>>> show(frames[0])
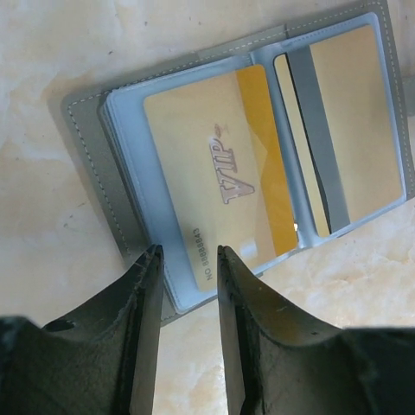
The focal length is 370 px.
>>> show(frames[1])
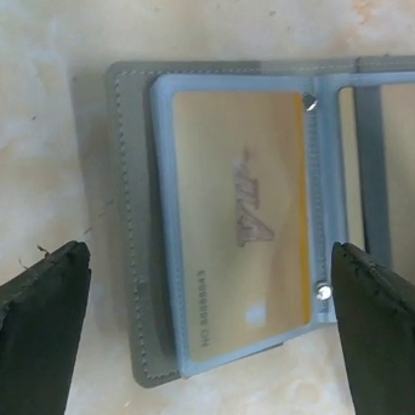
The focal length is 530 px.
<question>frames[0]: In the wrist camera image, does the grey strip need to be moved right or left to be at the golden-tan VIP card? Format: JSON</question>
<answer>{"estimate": "left"}</answer>
